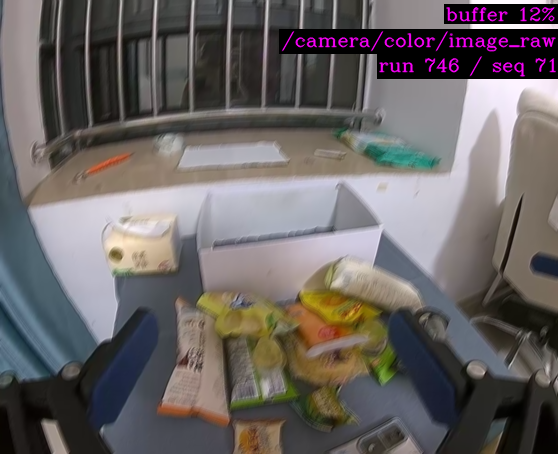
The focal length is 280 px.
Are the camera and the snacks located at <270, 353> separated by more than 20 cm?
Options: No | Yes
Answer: Yes
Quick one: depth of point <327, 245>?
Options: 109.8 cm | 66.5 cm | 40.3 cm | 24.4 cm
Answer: 40.3 cm
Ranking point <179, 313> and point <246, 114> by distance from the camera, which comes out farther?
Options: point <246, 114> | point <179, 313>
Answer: point <246, 114>
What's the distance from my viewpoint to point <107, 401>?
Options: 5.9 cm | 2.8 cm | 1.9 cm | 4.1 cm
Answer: 5.9 cm
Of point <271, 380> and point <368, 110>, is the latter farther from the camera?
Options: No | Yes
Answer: Yes
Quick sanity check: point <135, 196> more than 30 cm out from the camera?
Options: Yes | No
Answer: Yes
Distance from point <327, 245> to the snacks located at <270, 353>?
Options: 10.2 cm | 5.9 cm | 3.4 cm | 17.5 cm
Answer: 17.5 cm
